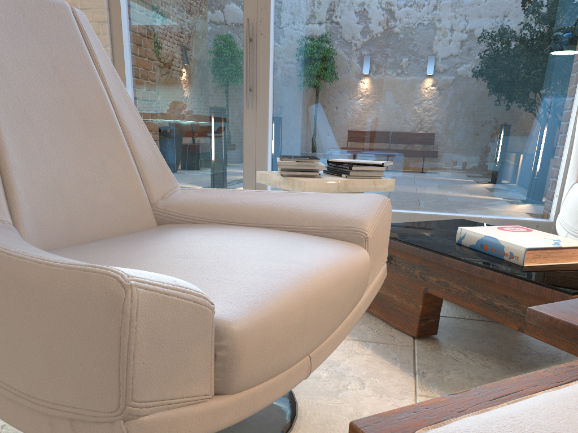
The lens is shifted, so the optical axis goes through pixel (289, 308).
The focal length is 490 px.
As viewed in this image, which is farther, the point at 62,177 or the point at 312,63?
the point at 312,63

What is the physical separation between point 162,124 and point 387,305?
2375mm

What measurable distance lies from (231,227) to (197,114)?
91.7 inches

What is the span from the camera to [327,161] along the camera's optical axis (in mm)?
2383

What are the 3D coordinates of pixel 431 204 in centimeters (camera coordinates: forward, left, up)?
(321, -93, 67)

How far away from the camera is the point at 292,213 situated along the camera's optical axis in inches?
53.2

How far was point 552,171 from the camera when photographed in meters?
2.99

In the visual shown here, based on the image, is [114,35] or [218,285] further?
[114,35]

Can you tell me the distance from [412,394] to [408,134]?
87.2 inches

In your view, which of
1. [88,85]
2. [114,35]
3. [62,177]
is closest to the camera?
[62,177]

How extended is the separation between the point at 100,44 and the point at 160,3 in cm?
221

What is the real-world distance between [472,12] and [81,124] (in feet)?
8.32

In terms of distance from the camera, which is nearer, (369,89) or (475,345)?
(475,345)

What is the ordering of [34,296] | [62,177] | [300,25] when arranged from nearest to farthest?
[34,296] → [62,177] → [300,25]

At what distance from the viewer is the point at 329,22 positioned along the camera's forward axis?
9.85 feet

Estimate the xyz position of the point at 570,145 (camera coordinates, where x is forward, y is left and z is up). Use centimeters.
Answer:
(287, -164, 95)

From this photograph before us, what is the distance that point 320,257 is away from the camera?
108 cm

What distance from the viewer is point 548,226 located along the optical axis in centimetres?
304

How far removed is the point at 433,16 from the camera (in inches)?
113

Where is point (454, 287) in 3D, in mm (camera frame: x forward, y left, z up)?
(1573, -528, 67)

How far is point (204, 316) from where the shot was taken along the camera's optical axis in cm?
70

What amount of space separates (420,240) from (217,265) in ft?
3.21

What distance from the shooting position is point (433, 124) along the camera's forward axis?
3.05m
